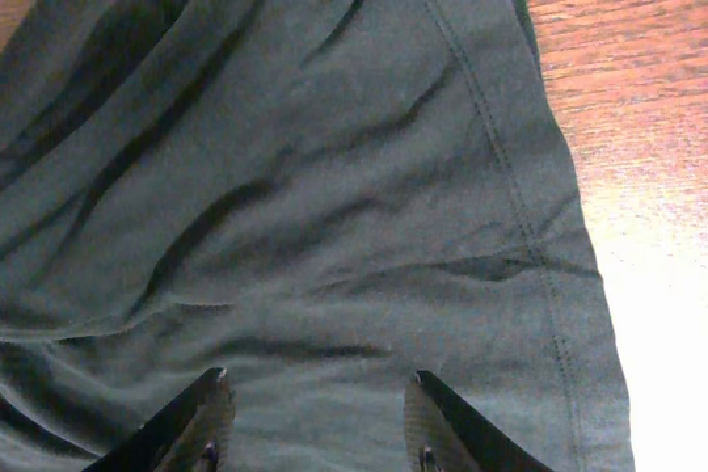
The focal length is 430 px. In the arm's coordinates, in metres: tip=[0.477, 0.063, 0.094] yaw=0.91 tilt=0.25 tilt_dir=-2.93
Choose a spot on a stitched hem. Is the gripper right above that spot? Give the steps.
Stitched hem: pixel (518, 197)
Where the gripper would land: (360, 255)
Error right in the picture ≈ 0.061 m
Error up in the picture ≈ 0.029 m
Picture right, in the arm's axes = (cos(yaw), sin(yaw)) = (cos(0.91), sin(0.91)) = (0.614, 0.790)
Picture up, in the arm's axes = (-sin(yaw), cos(yaw)) = (-0.790, 0.614)
Move = error right · picture right + error up · picture up = 0.061 · (0.614, 0.790) + 0.029 · (-0.790, 0.614) = (0.015, 0.066) m
Goal = tip + move = (0.477, 0.063) + (0.015, 0.066) = (0.492, 0.129) m
Length of the move = √(0.015² + 0.066²) = 0.068 m
Lined up (within 0.02 m)? 0.068 ≥ 0.02, so no
